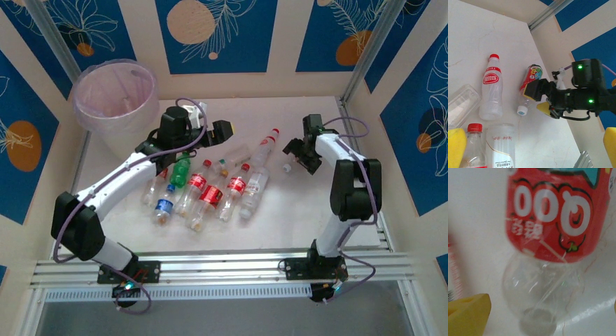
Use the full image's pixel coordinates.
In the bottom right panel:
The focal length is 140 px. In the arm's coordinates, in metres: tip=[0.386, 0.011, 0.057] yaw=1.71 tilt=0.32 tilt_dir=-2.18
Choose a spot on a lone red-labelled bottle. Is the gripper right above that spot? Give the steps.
Lone red-labelled bottle: pixel (551, 224)
Spot straight below the gripper: (562, 276)
Offset right in the picture ≈ 0.004 m
Offset up in the picture ≈ 0.053 m
Picture right, in the arm's axes = (cos(yaw), sin(yaw)) = (cos(1.71), sin(1.71)) = (-0.139, 0.990)
Picture up, in the arm's axes = (-sin(yaw), cos(yaw)) = (-0.990, -0.139)
Move = offset right × picture right + offset up × picture up = 0.004 × (-0.139, 0.990) + 0.053 × (-0.990, -0.139) = (-0.053, -0.003) m
Goal = tip + move = (0.386, 0.011) + (-0.053, -0.003) = (0.333, 0.008) m
Length of the move = √((-0.053)² + (-0.003)²) = 0.053 m
Lined up (within 0.02 m)? 0.053 ≥ 0.02, so no
